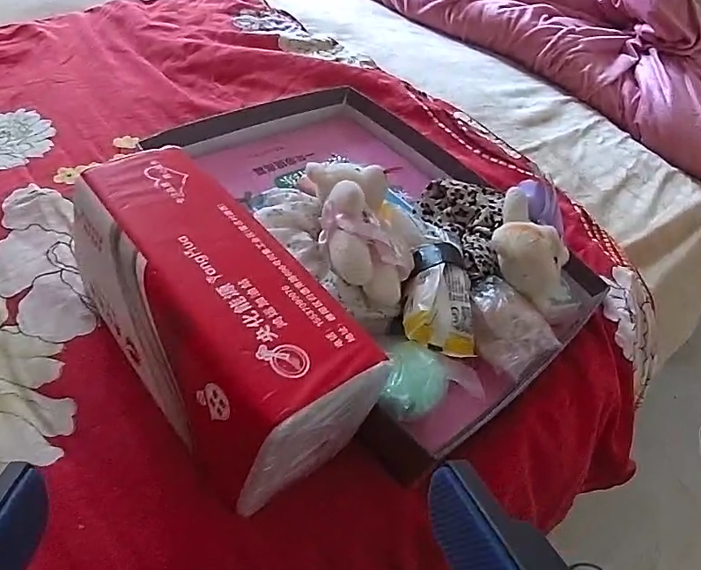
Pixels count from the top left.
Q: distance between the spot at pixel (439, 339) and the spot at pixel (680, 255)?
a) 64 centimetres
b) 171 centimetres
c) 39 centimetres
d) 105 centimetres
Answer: c
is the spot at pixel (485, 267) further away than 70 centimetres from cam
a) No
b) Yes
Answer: a
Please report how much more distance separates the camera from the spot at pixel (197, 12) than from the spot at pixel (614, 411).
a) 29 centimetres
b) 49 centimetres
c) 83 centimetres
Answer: a
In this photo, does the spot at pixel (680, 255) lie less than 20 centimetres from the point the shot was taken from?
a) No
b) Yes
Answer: a
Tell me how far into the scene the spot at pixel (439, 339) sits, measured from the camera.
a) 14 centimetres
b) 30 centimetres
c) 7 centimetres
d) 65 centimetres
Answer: b
